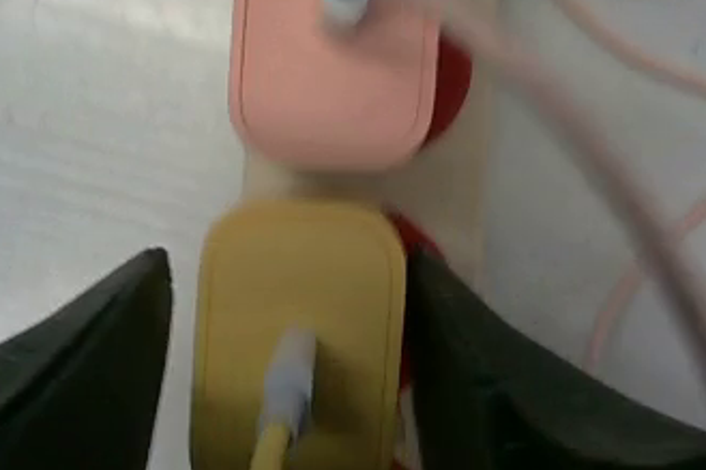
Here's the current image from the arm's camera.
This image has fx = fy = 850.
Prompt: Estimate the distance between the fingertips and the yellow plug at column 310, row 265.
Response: 0.036 m

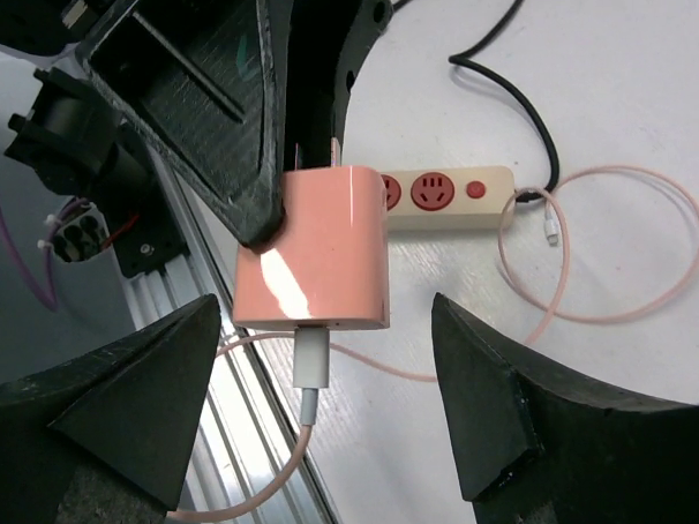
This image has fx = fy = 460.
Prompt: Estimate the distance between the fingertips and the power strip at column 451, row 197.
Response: 0.258 m

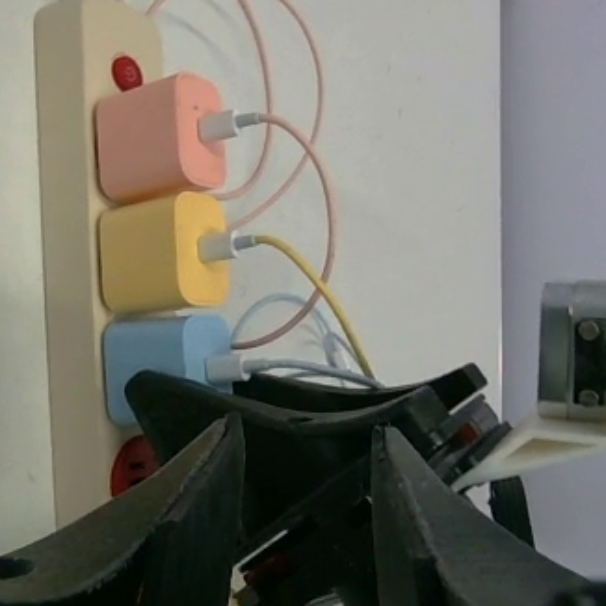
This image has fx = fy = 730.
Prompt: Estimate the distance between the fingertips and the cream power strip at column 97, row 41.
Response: 0.223 m

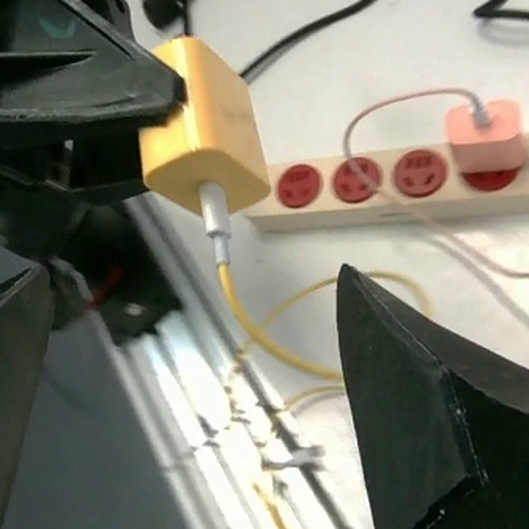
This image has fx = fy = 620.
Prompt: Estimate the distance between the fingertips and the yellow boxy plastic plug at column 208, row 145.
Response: 0.044 m

